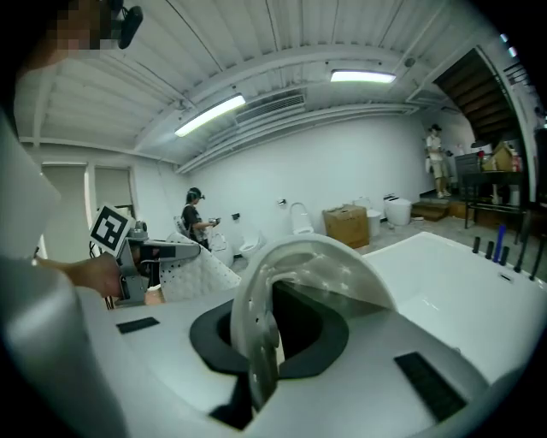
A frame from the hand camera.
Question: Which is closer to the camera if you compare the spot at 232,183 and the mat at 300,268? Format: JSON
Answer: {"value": "mat at 300,268"}

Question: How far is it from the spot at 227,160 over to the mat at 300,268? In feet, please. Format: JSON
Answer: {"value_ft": 10.8}

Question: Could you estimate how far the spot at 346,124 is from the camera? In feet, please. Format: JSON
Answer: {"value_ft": 7.6}

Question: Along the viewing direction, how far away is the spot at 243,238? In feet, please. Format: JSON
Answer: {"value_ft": 9.2}

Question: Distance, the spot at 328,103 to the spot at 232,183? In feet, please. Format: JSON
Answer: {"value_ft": 9.3}

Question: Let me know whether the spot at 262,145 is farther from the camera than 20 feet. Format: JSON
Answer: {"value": false}

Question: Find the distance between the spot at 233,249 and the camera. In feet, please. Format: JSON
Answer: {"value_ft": 10.4}

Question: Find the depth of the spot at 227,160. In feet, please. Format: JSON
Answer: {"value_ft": 9.5}

